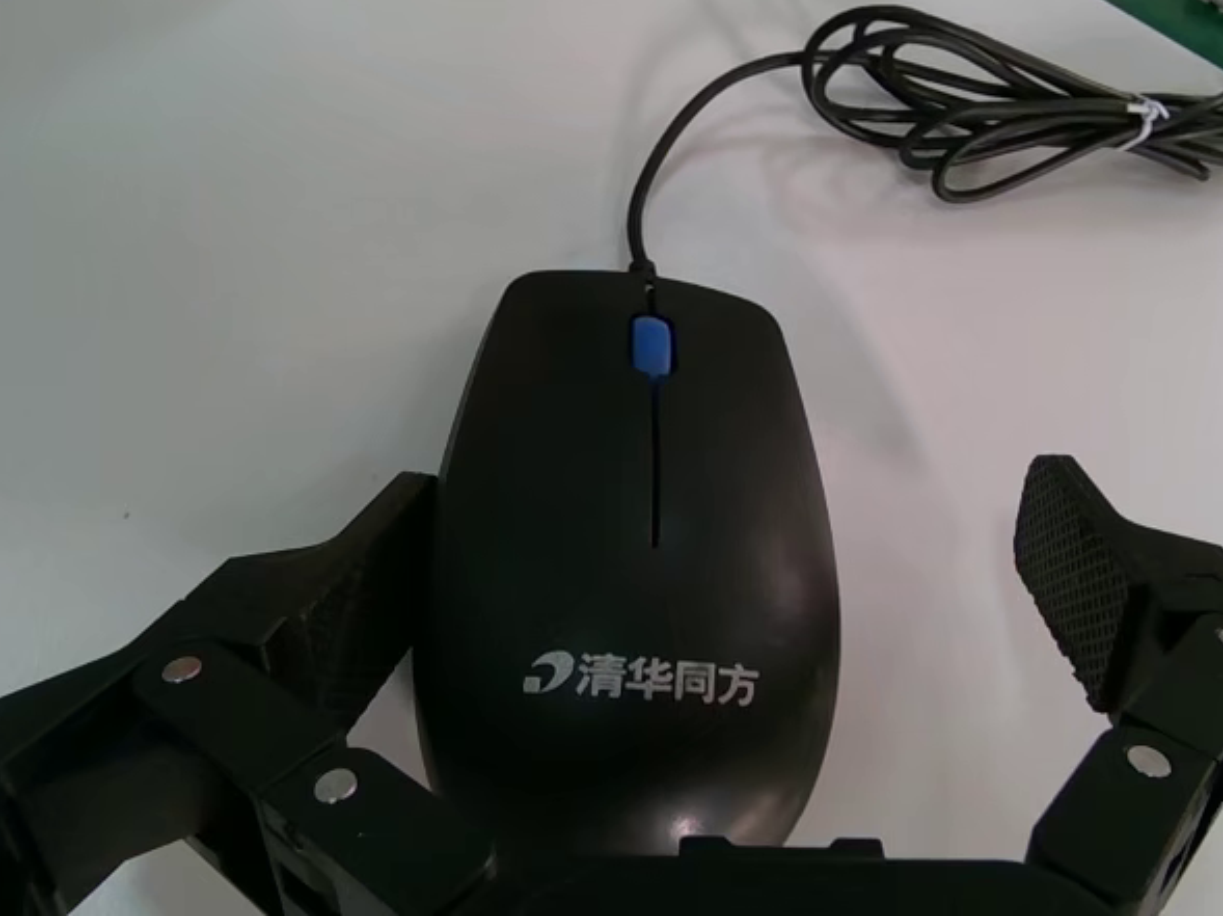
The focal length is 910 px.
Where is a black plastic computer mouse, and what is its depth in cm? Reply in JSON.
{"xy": [628, 636], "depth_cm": 11.8}
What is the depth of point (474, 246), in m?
0.184
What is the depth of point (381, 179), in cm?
18.7
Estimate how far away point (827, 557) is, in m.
0.135
